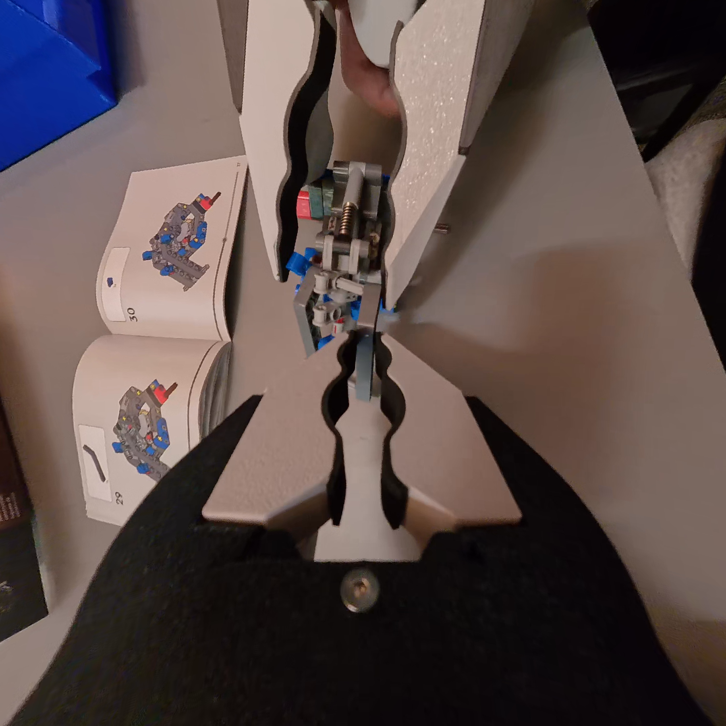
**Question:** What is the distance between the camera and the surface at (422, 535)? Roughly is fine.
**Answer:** approximately 3 inches

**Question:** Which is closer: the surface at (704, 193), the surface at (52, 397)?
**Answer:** the surface at (704, 193)

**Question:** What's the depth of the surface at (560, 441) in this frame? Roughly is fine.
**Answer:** approximately 6 inches

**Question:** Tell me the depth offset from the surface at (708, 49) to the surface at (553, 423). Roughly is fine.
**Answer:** approximately -1 inch

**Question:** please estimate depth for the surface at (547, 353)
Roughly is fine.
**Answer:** approximately 7 inches

